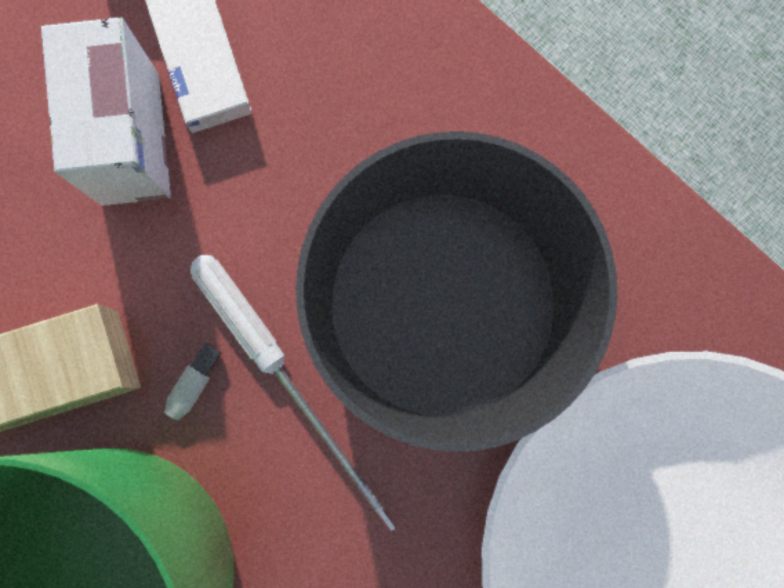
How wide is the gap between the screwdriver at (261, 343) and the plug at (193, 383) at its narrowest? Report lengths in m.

0.009

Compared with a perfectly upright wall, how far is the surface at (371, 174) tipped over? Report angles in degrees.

7

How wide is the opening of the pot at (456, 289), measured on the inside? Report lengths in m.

0.113

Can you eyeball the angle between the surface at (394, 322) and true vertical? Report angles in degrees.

90

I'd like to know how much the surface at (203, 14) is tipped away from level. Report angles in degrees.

0

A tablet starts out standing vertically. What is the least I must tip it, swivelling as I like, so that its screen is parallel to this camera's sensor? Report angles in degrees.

84

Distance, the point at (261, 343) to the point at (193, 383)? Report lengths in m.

0.033

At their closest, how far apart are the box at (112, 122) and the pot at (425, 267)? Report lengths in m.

0.069

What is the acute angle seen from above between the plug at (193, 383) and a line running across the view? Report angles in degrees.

59

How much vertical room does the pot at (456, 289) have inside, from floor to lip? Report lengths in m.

0.065

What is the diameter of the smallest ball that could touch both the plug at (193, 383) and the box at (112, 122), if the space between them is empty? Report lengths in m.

0.066

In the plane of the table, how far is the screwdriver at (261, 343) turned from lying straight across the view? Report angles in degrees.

54

